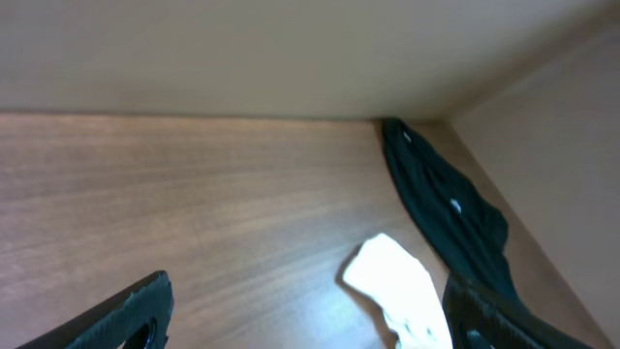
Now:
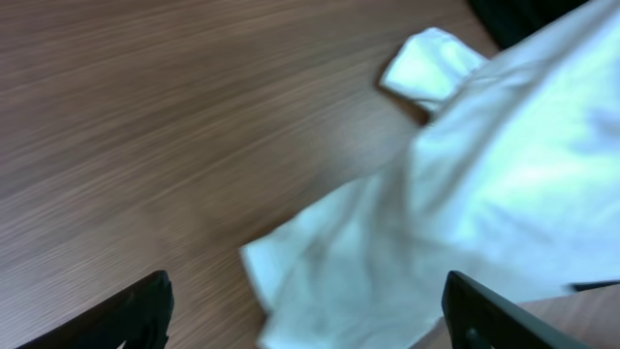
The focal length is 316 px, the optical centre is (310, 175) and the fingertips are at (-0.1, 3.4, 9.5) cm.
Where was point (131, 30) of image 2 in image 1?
[154, 227]
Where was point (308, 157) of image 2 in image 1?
[277, 347]
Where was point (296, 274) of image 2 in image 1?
out of view
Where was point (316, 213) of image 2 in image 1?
out of view
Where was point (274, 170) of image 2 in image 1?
out of view
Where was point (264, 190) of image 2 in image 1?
out of view
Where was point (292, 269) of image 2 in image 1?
out of view
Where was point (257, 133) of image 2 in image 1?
[238, 322]
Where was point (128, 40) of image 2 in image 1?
[150, 235]
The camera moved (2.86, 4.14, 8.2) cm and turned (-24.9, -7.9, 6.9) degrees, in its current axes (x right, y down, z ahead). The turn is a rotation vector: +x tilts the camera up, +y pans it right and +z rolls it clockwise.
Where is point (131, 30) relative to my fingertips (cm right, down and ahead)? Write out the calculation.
In image 1: (154, 227)
Lens distortion: small
Corrected for the turn = (154, 227) rotated by (24.9, 7.9, -6.9) degrees = (203, 104)
Disparity in y = 104 − 30 = 74 px
Pixels from centre = 104 − 175 = -71 px
Depth = (focal length × move down − pixels from centre × move ahead) / disparity = (316 × 4.14 − (-71) × 8.2) / 74 = (1308.24 − (-582.2)) / 74 = 1890.44 / 74 = 25.5 cm
Right of the camera ≈ -14.7 cm
Down from the camera ≈ -11.8 cm
Offset = (right, down, depth) − fingertips = (-14.7, -11.8, 25.5) − (-0.1, 3.4, 9.5) = (-14.6, -15.2, 16.0) cm
Between the fingers? no
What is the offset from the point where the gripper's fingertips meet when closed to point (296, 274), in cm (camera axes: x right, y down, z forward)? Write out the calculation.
In image 1: out of view, so can't triangulate
Estimated depth ≈ 23.5 cm
Right of the camera = (x − centre x) × depth / focal length = (296 − 310) × 23.5 / 316 = -1.0 cm
Down from the camera = (y − centre y) × depth / focal length = (274 − 175) × 23.5 / 316 = 7.4 cm
Offset = (right, down, depth) − fingertips = (-1.0, 7.4, 23.5) − (-0.1, 3.4, 9.5) = (-0.9, 4.0, 14.0) cm
Between the fingers? no
